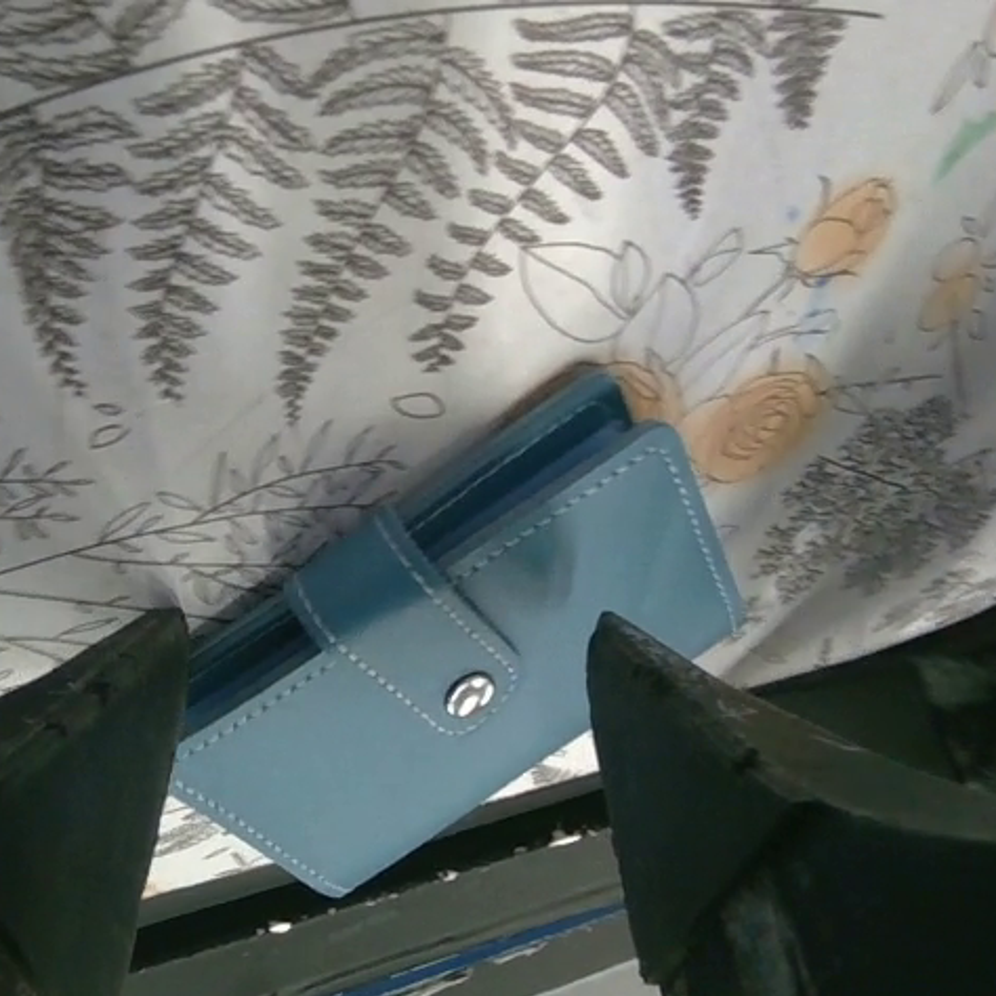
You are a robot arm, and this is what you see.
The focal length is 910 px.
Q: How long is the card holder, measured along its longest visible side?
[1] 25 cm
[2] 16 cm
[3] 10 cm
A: [3] 10 cm
